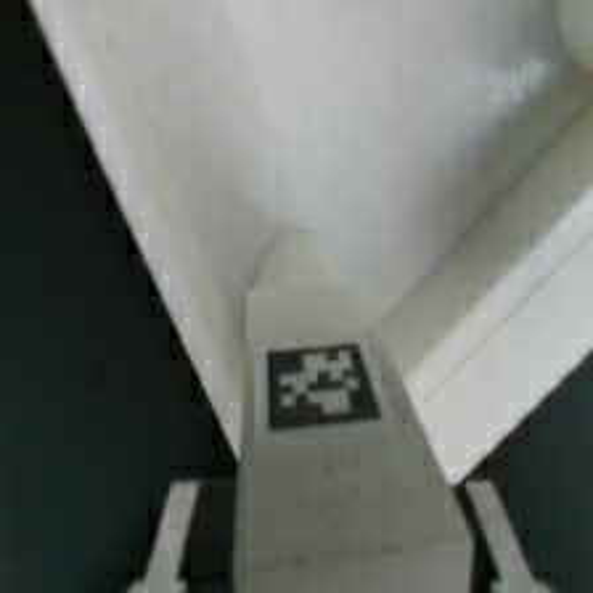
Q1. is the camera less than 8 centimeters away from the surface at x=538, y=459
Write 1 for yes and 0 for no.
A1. 0

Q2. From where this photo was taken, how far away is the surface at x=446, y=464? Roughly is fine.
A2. 13 centimeters

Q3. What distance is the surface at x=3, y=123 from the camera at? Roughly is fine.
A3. 13 centimeters

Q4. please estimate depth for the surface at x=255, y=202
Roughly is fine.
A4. 14 centimeters

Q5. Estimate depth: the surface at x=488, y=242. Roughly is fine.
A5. 14 centimeters

